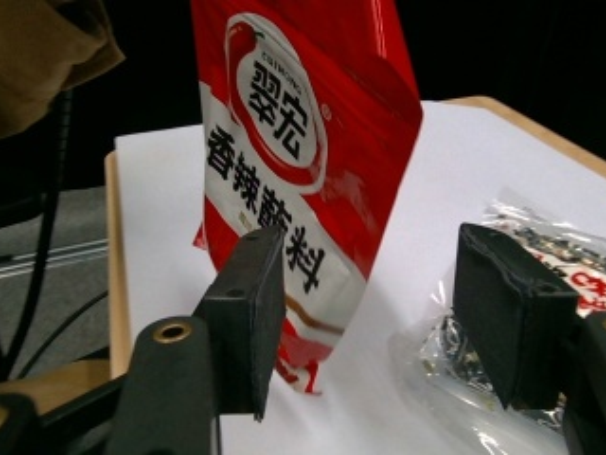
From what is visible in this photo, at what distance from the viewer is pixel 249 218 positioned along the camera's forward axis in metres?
0.19

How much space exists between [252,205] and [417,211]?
0.817 feet

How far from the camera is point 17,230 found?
140.0 cm

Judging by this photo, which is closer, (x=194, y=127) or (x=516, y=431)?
(x=516, y=431)

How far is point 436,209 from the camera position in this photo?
397mm

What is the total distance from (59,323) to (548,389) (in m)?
1.26

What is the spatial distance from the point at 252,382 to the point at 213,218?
0.511 ft

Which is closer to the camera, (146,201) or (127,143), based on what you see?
(146,201)

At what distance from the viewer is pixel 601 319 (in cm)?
6.4

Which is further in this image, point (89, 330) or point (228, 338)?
point (89, 330)

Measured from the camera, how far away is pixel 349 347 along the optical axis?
27.7 centimetres

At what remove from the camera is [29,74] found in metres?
0.28

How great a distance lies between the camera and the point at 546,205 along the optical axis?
403mm

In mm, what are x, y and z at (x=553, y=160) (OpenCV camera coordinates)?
(304, -82, 475)

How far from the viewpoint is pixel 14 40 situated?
269 mm

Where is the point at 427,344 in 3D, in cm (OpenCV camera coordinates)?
(8.1, 7.6, 26.3)

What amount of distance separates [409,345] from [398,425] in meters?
0.06
